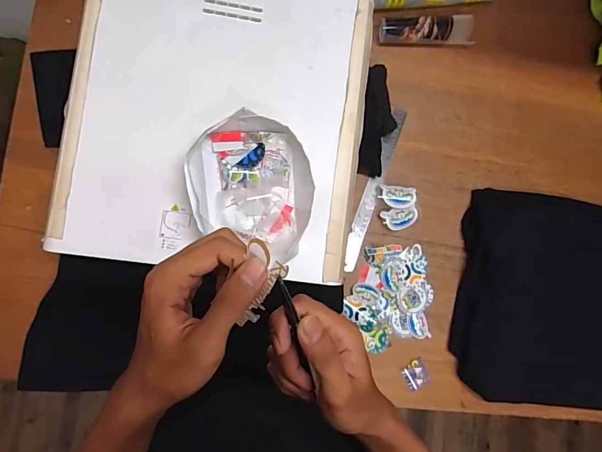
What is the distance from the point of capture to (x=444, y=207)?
760 mm

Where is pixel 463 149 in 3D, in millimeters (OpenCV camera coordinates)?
(313, -146, 769)

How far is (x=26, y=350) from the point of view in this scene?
606 millimetres

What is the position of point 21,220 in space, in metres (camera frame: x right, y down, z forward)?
(-0.462, -0.008, 0.633)

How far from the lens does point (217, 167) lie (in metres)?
0.526

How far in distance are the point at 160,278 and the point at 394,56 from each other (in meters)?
0.688

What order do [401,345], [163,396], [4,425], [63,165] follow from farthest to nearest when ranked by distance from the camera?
[4,425] → [401,345] → [63,165] → [163,396]

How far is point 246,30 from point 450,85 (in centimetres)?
43.4

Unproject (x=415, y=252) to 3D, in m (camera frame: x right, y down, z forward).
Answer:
(0.214, 0.051, 0.735)

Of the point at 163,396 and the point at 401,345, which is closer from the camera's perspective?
the point at 163,396

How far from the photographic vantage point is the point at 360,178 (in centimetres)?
73.0

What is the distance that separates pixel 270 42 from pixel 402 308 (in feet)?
1.614

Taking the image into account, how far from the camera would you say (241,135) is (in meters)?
0.527

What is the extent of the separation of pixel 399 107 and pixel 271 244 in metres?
0.405

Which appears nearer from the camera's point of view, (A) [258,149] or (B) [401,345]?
(A) [258,149]

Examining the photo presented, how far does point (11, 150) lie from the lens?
2.060 ft

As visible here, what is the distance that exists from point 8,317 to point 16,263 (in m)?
0.086

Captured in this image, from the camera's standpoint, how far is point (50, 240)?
1.632ft

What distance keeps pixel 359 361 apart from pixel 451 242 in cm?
51.8

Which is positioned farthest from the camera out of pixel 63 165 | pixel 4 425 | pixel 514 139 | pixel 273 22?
pixel 4 425

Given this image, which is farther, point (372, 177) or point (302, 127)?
point (372, 177)

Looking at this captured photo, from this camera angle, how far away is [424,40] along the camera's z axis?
2.485 feet

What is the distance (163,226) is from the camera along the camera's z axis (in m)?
0.514
